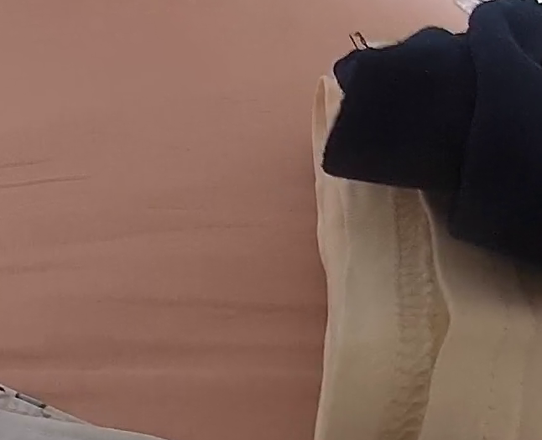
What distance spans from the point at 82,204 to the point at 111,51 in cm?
14.6

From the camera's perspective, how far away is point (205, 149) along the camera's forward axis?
0.239m

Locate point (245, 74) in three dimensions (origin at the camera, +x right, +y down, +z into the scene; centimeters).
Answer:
(-1.1, -8.5, 29.6)

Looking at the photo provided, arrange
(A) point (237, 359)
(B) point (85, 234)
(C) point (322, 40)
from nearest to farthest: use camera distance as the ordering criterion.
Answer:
(A) point (237, 359) → (B) point (85, 234) → (C) point (322, 40)

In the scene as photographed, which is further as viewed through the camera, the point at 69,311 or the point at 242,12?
the point at 242,12

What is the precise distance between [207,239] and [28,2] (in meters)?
0.321

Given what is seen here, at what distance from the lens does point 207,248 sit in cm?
19.5

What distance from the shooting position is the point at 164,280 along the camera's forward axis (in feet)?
0.596

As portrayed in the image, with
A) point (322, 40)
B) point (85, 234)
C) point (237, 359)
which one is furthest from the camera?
point (322, 40)

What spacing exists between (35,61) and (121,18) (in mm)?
80

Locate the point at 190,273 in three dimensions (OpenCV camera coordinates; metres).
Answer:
(-0.029, 0.019, 0.185)

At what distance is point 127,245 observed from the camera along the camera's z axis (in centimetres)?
19.2

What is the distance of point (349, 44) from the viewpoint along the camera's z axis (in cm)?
34.5

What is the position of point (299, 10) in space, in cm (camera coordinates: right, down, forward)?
(3.1, -16.3, 38.2)

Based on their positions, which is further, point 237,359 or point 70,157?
point 70,157

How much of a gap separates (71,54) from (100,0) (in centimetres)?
10.4

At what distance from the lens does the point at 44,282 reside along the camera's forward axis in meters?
0.176

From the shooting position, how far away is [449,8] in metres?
0.452

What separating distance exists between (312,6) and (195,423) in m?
0.345

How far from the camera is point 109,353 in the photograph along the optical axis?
0.158 meters

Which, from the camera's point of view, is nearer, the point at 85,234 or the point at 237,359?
the point at 237,359

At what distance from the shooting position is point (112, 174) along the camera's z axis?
221 mm

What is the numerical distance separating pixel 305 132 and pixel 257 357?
13.1cm
